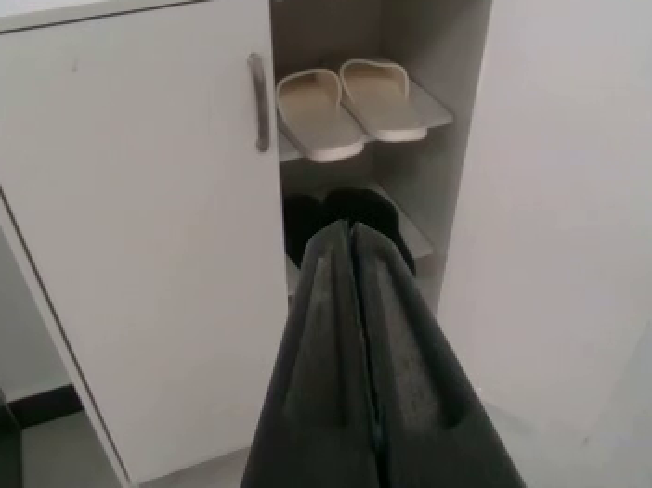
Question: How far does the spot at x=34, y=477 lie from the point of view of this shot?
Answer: 1.013 meters

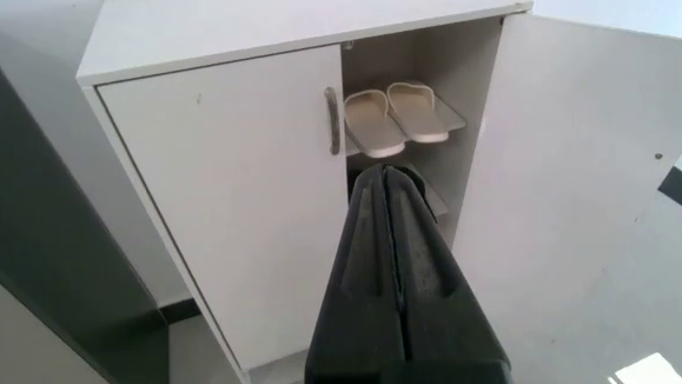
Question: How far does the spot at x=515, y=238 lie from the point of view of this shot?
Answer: 0.698 meters

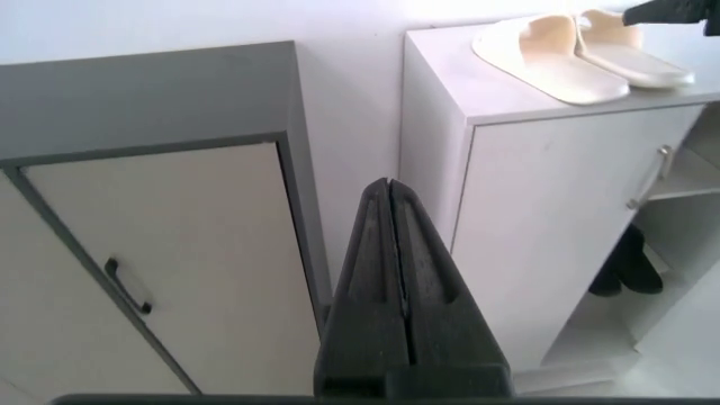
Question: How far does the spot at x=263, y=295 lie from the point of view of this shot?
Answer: 0.542 meters

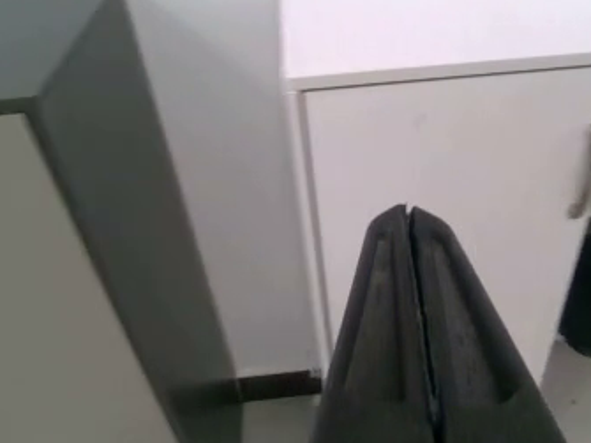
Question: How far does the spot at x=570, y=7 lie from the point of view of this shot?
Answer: 0.493 meters

